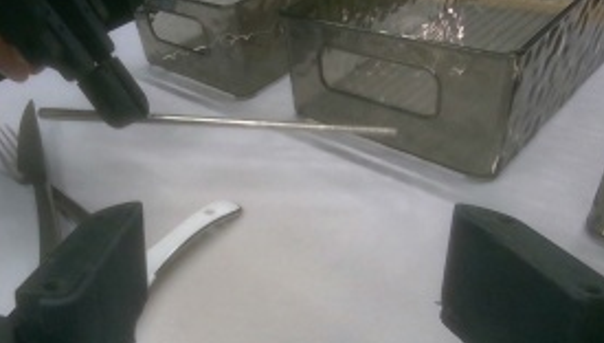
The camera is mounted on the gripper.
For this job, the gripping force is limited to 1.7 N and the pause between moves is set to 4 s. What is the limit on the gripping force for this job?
1.7 N
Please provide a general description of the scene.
A white surface holds several utensils, a thin metal rod and translucent grey bins with cut-out handles. Two dark gripper jaws extend into view from the bottom, and another dark device appears at the upper left.
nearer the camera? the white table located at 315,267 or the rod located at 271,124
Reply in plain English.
Between the rod located at 271,124 and the white table located at 315,267, the nearer to the camera turns out to be the white table.
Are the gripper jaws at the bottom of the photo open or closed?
They are open.
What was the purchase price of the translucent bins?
The price of the bins cannot be determined from the photo.
